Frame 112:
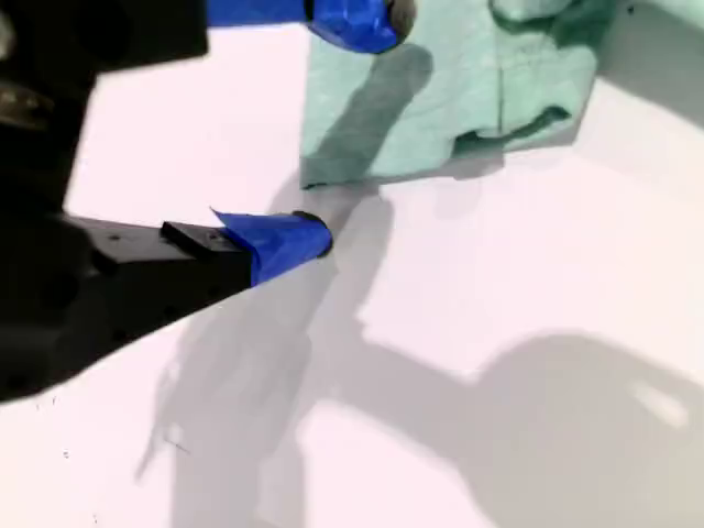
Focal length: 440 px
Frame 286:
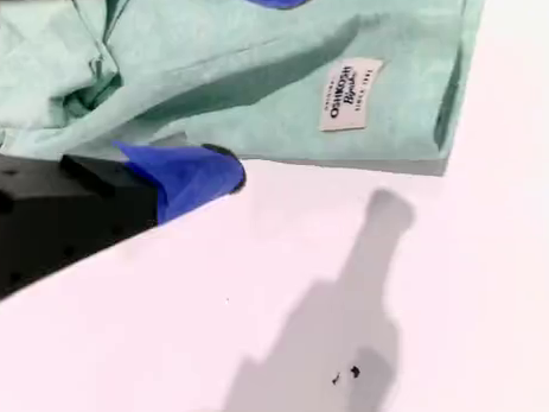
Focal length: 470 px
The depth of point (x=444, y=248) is 0.14 meters.
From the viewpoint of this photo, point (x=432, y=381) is 0.13 meters away.
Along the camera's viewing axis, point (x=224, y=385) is 0.17 meters out.
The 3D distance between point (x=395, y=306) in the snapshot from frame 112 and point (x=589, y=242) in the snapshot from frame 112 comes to 0.04 meters.
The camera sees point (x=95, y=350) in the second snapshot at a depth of 0.21 meters.
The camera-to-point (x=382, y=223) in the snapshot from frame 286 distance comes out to 0.15 meters.
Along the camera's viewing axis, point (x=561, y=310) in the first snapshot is 0.07 meters out.
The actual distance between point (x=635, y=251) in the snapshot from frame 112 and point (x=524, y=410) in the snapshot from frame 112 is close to 0.03 meters.
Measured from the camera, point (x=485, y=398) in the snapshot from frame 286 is 0.12 meters away.
